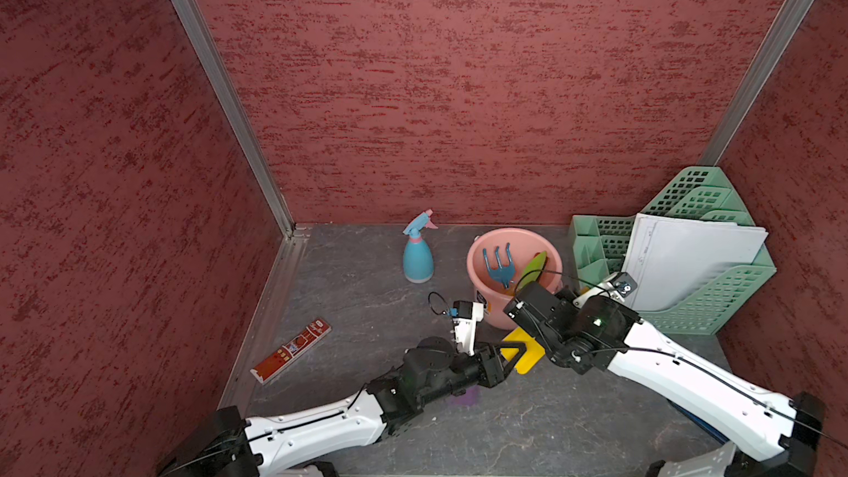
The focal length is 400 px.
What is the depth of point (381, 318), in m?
1.022
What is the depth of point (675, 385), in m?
0.452
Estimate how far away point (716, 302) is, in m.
0.902
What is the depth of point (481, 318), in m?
0.689
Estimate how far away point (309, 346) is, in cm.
96.0
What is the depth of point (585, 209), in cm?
122.6
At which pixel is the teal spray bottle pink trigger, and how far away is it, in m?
(419, 260), 1.060 m
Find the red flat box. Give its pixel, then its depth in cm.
(266, 370), 92.6 cm
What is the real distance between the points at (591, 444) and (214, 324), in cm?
87.4
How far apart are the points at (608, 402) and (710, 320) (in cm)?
32.4
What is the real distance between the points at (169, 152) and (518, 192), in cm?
83.3
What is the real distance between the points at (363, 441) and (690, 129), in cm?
103.4
